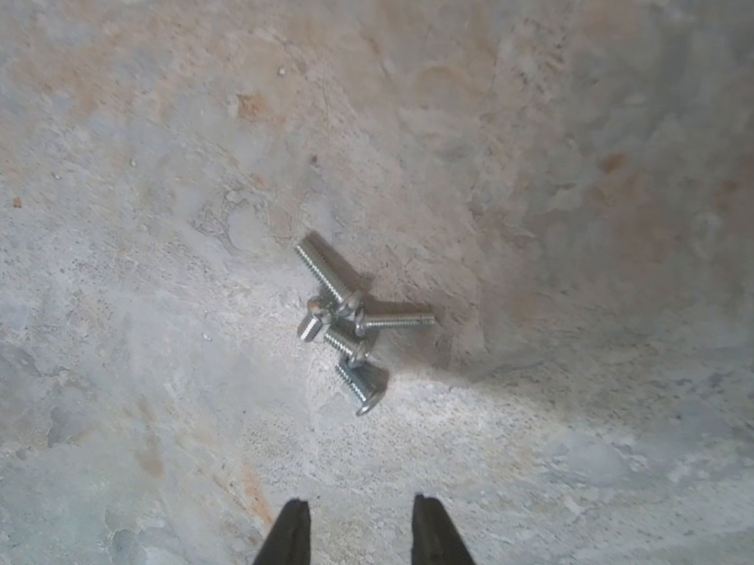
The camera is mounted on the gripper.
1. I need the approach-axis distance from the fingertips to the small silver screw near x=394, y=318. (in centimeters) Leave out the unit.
4.3
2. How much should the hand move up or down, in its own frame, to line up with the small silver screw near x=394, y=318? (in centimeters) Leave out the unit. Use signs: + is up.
2.0
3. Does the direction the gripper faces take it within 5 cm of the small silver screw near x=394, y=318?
yes
